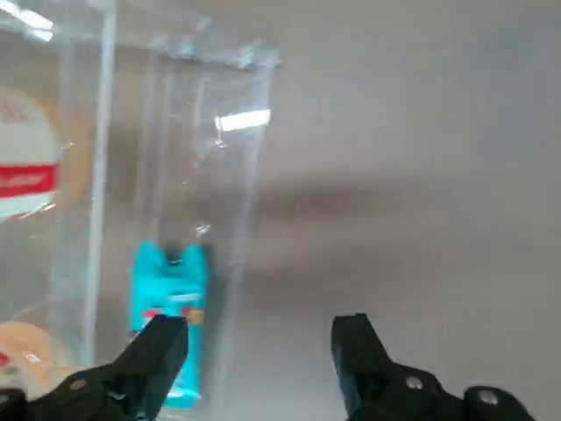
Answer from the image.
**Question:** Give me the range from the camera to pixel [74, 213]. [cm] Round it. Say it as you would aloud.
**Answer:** Twenty-seven centimetres.

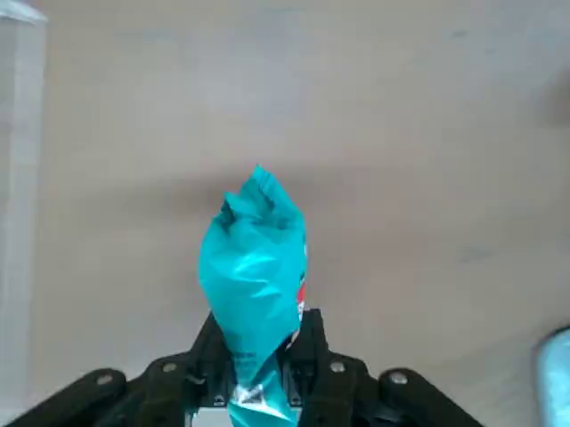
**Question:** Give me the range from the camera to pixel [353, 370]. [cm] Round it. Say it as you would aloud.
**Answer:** Ten centimetres.

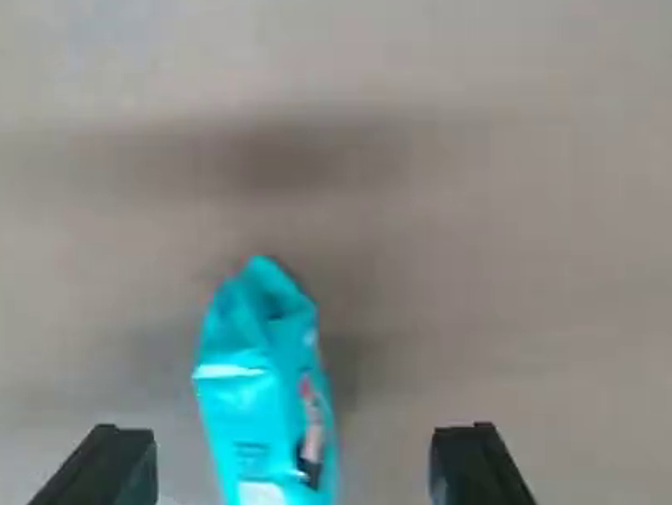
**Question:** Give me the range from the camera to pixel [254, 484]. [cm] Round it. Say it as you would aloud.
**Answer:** Twenty-three centimetres.

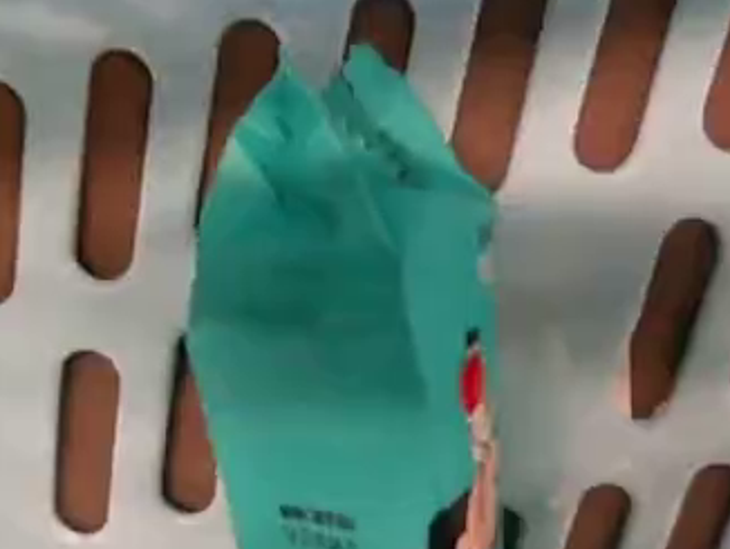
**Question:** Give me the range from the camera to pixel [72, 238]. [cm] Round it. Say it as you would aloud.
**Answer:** Fifteen centimetres.

